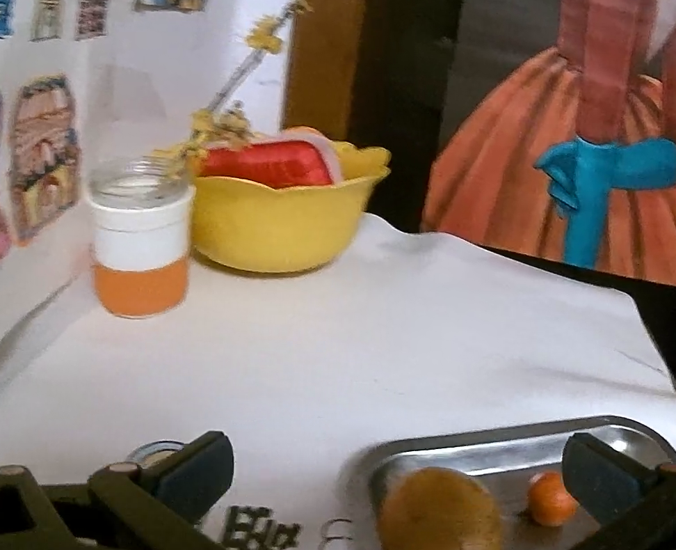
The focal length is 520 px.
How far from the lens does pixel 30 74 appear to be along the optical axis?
266 millimetres

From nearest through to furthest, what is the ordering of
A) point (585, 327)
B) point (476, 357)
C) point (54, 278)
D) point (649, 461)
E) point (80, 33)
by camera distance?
point (649, 461) → point (80, 33) → point (54, 278) → point (476, 357) → point (585, 327)

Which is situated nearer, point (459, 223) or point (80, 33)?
point (80, 33)

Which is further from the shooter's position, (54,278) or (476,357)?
(476,357)

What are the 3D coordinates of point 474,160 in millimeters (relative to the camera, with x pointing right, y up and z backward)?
(211, 182, -777)

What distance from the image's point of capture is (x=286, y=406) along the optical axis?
31.4 cm

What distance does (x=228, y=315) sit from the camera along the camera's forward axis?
15.82 inches

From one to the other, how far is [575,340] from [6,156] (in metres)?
0.460

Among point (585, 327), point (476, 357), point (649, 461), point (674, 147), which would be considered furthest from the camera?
point (674, 147)

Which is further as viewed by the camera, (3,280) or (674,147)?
(674,147)

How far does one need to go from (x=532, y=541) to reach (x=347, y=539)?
0.310 feet

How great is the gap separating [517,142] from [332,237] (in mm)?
442

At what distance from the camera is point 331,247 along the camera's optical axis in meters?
0.463

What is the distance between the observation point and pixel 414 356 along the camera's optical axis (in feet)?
1.242

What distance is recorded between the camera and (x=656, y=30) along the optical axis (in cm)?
62.5

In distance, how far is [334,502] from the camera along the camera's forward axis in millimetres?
248

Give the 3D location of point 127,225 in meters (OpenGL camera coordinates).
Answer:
(-0.150, 0.037, -0.344)

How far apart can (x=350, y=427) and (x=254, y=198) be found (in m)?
0.189

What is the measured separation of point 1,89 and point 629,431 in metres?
0.438

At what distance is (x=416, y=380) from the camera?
352mm

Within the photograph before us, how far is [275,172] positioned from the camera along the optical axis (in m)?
0.437

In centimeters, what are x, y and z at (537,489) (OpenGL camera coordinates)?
(9.8, -10.7, -22.8)

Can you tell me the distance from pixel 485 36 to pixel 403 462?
0.653 meters
